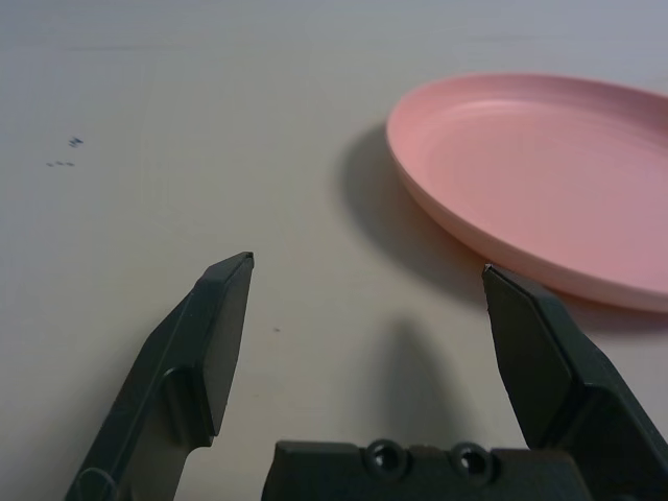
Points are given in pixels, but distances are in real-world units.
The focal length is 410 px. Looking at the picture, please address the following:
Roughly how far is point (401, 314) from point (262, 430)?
0.207ft

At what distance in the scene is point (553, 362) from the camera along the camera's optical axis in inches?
3.39

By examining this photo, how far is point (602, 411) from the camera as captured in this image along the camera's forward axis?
0.253 feet

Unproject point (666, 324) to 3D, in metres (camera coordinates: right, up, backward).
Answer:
(0.127, -0.027, -0.156)

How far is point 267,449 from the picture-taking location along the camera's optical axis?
0.122 m

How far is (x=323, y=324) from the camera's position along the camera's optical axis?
6.00 inches

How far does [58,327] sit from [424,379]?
13.7 centimetres

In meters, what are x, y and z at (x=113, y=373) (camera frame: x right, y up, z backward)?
(-0.076, -0.041, -0.141)

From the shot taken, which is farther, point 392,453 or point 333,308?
point 333,308

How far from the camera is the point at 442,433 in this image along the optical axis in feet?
0.402

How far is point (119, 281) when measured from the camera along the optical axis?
0.561 feet

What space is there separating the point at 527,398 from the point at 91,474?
0.089 m

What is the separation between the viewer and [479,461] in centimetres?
6.0

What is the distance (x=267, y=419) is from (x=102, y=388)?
0.191 ft

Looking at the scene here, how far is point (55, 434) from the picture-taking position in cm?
12.7

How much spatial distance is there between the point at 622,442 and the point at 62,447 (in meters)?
0.145

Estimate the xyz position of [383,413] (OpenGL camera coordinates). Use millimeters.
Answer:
(15, -49, -127)

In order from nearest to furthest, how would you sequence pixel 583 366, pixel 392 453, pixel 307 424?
1. pixel 392 453
2. pixel 583 366
3. pixel 307 424

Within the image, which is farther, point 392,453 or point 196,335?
point 196,335

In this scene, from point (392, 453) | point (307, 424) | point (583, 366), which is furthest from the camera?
point (307, 424)

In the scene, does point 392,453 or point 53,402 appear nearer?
point 392,453

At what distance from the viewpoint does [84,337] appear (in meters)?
0.152
